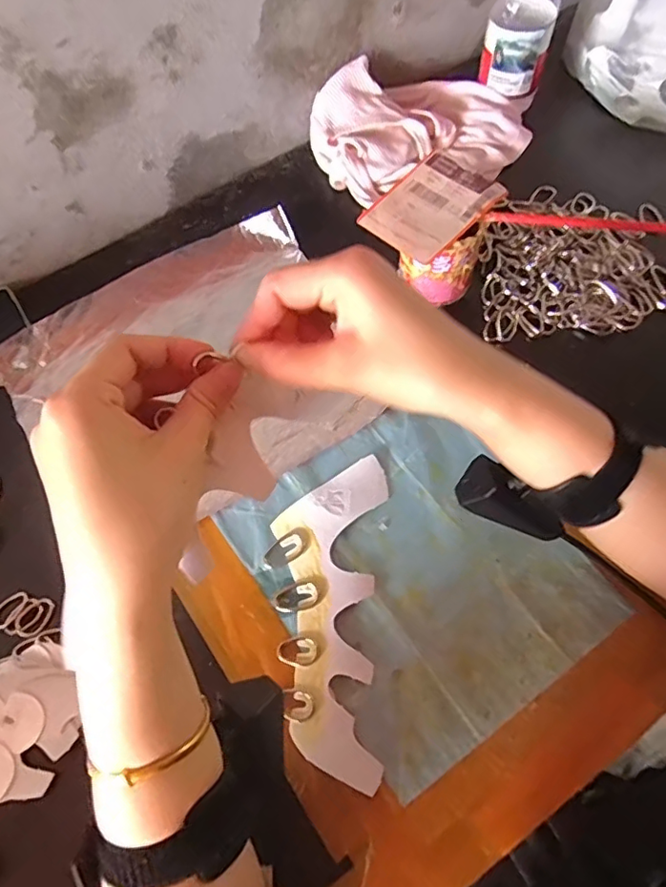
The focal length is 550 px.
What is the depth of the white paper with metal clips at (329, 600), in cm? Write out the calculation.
Edges: (372, 454), (365, 795)
Real size ≈ 24.2 cm
Size in the image = √((372 - 365)² + (795 - 454)²) = 341 px
Distance from the camera = focal length · real size / size in the image = 550 · 24.2 / 341 = 39.0 cm
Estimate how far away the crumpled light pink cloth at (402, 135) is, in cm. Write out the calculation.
Edges: (308, 132), (531, 132)
Real size ≈ 22.7 cm
Size in the image = 531 - 308 = 223 px
Distance from the camera = focal length · real size / size in the image = 550 · 22.7 / 223 = 56.0 cm
